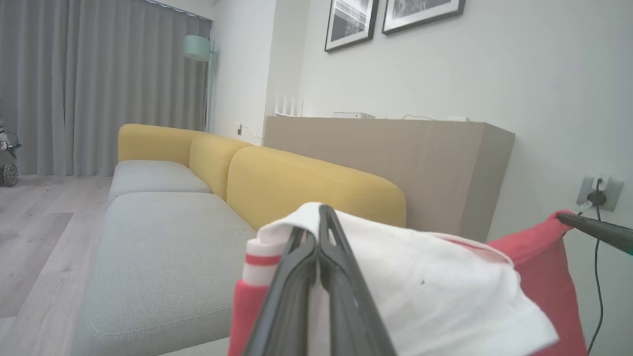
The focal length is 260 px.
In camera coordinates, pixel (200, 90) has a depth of 342.4 cm.
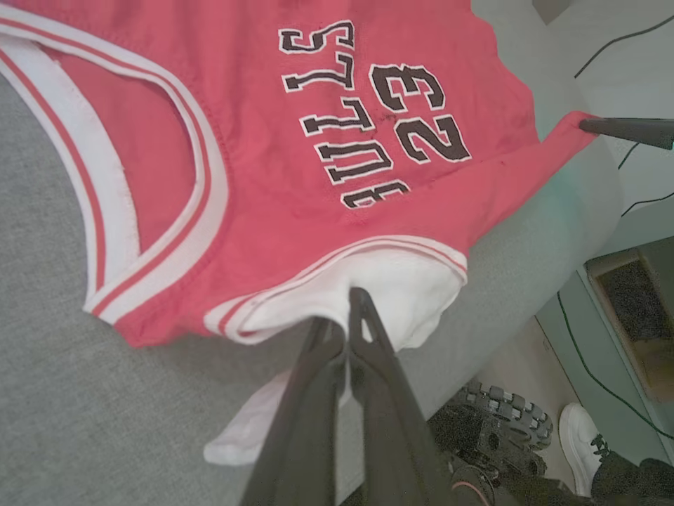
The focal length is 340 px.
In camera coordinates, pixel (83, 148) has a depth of 16.0 cm.
